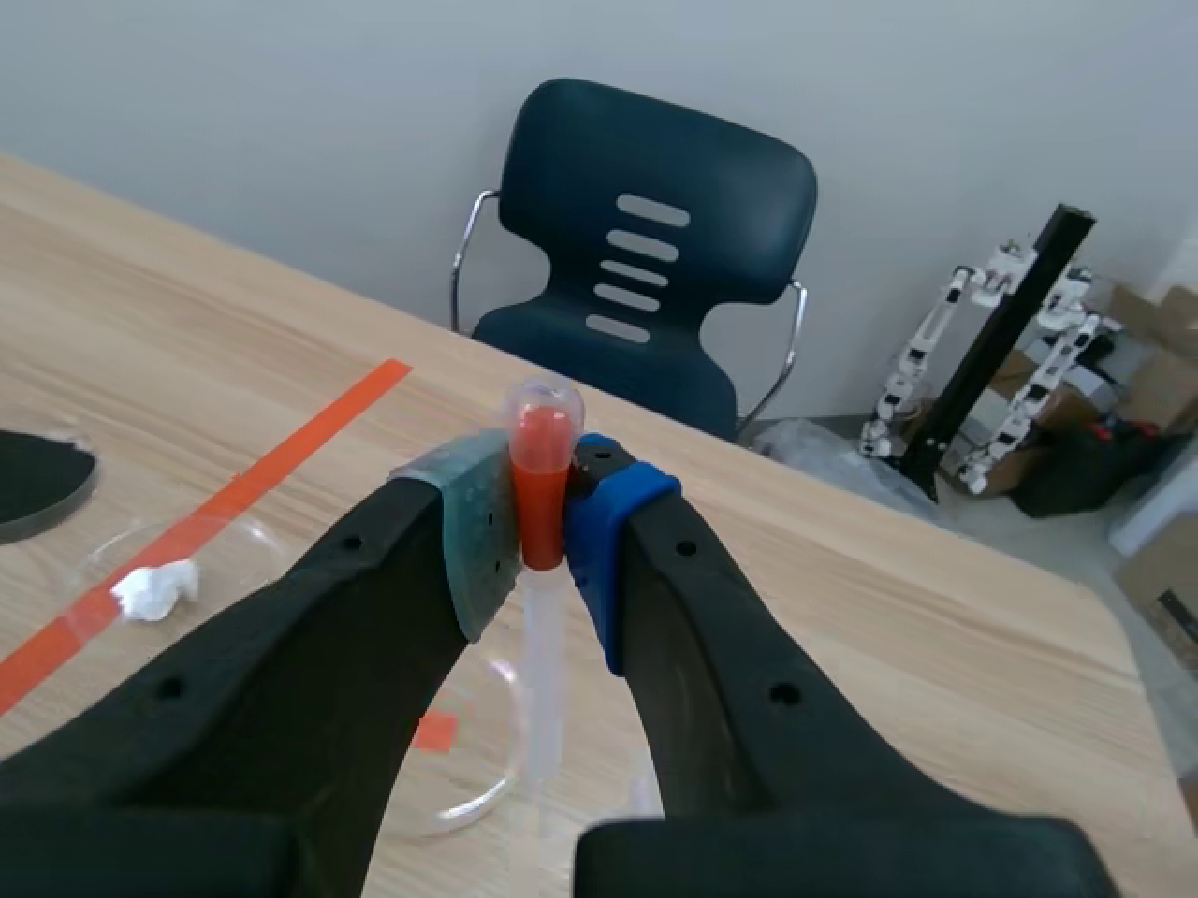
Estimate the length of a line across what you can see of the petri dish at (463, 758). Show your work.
Actual span ≈ 8.6 cm
Opposite edges: (429, 835), (510, 662)
Span in pixels = √((510 - 429)² + (835 - 662)²) = 191 px
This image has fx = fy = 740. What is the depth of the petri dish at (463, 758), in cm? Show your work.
Distance = focal length · actual span / span in pixels = 740 · 8.6 / 191 = 33.3 cm
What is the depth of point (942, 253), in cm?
155.6
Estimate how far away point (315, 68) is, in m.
1.034
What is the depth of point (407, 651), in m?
0.088
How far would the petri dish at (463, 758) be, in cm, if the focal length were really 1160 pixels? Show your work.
Distance = focal length · actual span / span in pixels = 1160 · 8.6 / 191 = 52.2 cm
